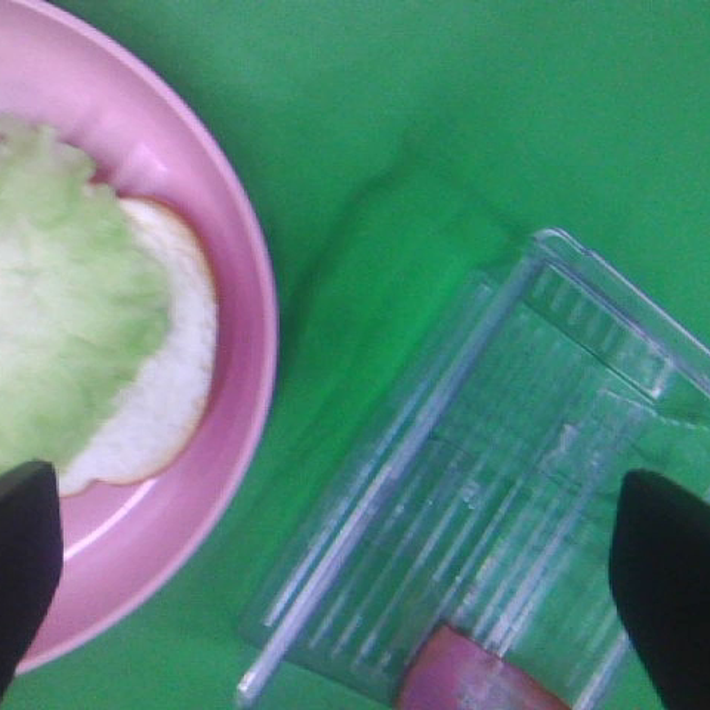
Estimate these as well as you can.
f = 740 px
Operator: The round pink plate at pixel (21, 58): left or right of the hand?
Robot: Left, as far as I can tell.
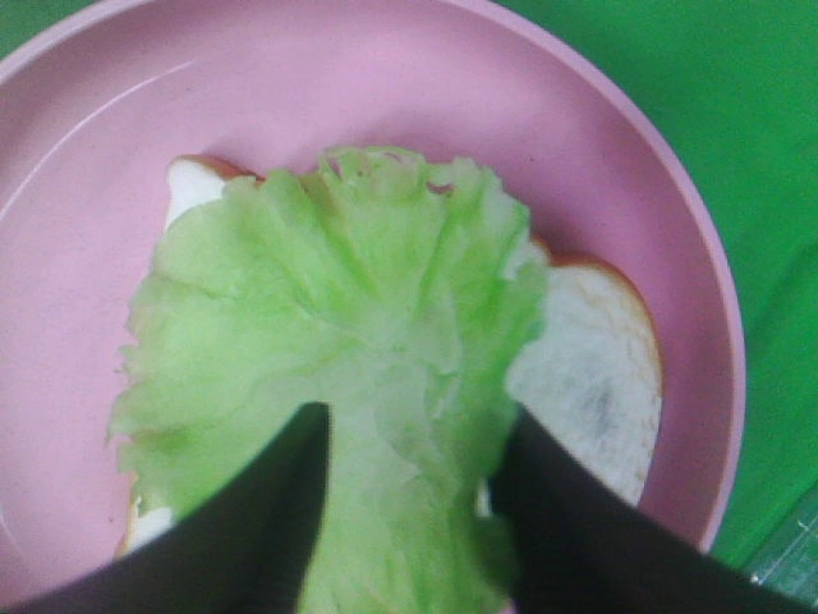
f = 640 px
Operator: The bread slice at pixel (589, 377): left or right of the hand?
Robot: Right, as far as I can tell.
